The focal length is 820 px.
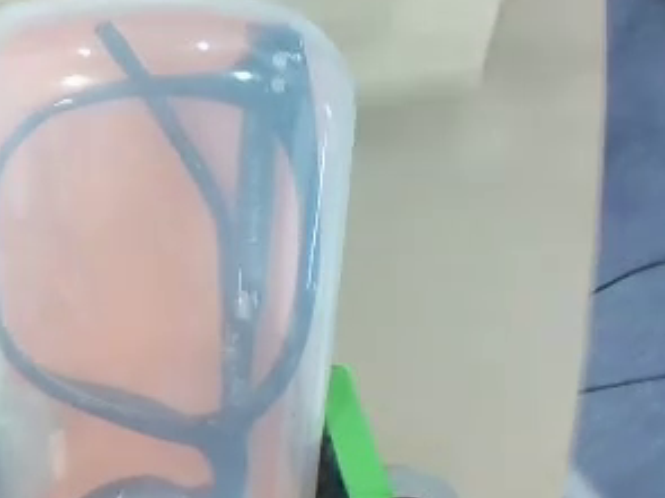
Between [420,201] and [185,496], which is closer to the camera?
[185,496]

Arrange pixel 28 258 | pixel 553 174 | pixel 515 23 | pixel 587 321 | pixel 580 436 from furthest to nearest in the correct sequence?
pixel 580 436 > pixel 587 321 > pixel 553 174 > pixel 515 23 > pixel 28 258

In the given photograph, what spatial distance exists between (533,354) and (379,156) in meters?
0.15

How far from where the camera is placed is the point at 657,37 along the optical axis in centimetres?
142.9

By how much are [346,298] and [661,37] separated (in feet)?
4.24

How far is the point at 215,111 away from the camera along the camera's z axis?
112 millimetres

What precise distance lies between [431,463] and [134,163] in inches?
14.00

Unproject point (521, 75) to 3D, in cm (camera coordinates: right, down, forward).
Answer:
(8.8, -7.8, 36.2)

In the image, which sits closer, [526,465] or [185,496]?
[185,496]

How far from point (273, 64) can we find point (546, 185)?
0.30 m

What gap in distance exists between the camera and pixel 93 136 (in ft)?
0.36

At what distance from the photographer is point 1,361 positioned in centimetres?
11.8

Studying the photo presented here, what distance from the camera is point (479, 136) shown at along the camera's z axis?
1.204ft

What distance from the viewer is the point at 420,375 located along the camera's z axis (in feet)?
1.34

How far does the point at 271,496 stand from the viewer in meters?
0.13

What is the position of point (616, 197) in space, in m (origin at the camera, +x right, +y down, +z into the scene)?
(0.552, -0.093, 1.522)

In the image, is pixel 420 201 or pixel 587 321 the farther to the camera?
pixel 587 321

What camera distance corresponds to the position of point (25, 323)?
0.381ft

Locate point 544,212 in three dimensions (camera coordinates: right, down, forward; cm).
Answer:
(10.4, -1.7, 39.4)

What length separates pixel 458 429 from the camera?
1.410 ft

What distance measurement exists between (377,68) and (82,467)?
0.22m

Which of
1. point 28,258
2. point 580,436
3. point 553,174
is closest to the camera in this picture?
point 28,258

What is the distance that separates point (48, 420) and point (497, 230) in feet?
0.97
